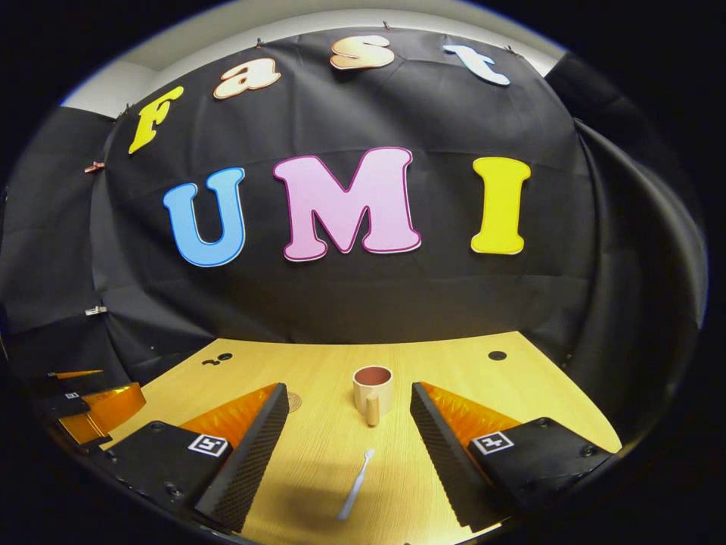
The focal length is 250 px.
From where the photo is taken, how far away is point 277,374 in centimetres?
56.8

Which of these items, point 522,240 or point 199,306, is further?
point 199,306

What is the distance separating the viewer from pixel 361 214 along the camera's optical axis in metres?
0.57

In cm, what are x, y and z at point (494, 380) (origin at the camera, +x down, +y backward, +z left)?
(27.2, -44.3, -30.4)

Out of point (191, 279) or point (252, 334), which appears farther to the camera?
point (252, 334)

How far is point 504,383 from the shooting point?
0.42m

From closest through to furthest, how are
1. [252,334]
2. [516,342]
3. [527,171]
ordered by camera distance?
[527,171] < [516,342] < [252,334]

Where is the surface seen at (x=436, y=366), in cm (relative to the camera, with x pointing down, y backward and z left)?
(26.6, -55.0, -19.0)

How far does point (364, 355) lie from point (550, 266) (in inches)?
25.52

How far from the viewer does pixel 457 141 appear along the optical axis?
515 millimetres

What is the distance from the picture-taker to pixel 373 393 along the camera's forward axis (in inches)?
13.95

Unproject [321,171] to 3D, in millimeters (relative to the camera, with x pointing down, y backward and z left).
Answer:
(-280, -540, 96)

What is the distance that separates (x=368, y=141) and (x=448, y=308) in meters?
0.55

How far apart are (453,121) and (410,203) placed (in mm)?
305

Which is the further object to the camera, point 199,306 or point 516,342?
point 199,306

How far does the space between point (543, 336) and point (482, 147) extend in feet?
2.29

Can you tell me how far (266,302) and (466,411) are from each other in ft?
2.23

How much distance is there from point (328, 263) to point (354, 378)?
13.10 inches

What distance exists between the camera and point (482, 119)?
19.20 inches

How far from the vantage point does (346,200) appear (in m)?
0.56

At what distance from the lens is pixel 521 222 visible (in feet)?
1.83

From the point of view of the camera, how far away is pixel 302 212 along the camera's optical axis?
57.0cm

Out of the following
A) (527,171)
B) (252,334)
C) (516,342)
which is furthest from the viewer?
(252,334)
